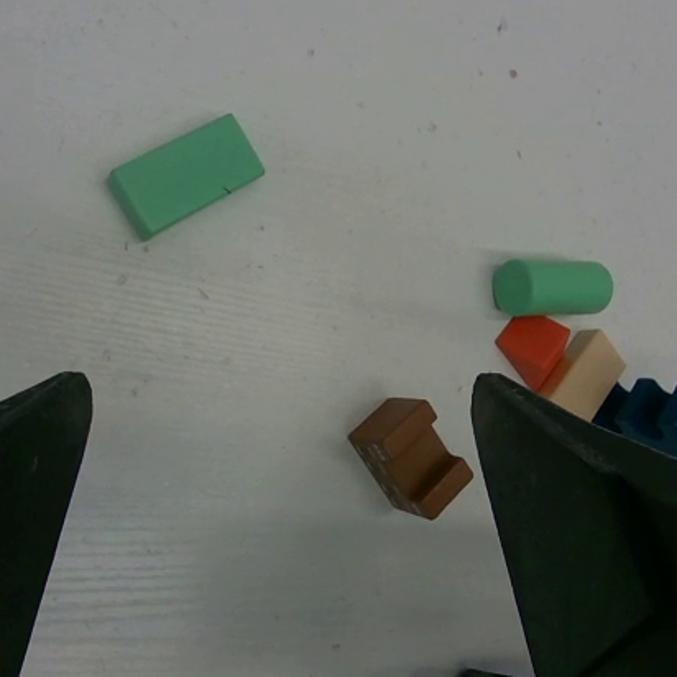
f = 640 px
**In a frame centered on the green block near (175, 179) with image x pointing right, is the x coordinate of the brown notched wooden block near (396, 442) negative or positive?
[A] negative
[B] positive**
[B]

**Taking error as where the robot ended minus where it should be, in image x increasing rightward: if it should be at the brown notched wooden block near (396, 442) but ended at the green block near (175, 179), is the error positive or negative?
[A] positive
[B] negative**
[B]

